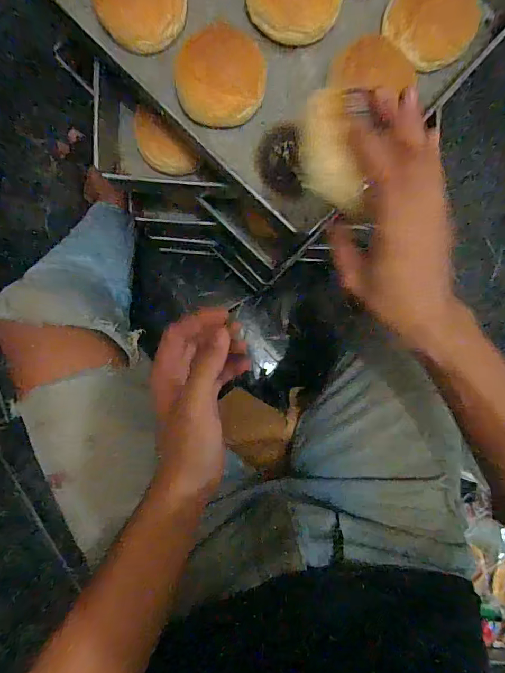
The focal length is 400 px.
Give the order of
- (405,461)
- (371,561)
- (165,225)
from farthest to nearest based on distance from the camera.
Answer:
(165,225) → (405,461) → (371,561)

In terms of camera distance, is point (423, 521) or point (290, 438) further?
point (290, 438)

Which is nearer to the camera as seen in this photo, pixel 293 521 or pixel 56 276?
pixel 293 521

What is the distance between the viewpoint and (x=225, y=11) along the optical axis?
487mm

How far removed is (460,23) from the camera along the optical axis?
0.481 metres

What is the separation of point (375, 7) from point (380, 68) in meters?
0.121

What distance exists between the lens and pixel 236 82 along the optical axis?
45.0 cm

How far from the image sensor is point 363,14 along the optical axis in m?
0.503

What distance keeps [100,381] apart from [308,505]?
26.1 cm

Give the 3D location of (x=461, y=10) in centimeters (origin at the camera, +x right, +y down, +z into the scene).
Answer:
(24.9, -38.7, 47.9)

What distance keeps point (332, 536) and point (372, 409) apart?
0.147 metres

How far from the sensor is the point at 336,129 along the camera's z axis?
11.09 inches

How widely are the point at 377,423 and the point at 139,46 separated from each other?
50.7 centimetres

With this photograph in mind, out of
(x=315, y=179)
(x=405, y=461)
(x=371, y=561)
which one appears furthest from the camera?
(x=405, y=461)

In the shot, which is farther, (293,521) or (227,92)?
(227,92)

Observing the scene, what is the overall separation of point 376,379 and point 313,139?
0.281 metres

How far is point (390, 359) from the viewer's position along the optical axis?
462 mm

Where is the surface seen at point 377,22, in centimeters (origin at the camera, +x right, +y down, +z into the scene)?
(15.5, -38.6, 50.0)

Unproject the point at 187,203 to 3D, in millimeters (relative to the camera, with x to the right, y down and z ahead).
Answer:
(-98, -203, 624)

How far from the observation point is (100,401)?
0.434 metres

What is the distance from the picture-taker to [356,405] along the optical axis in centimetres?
47.3

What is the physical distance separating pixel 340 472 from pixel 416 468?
87 millimetres

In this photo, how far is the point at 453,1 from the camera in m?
0.478
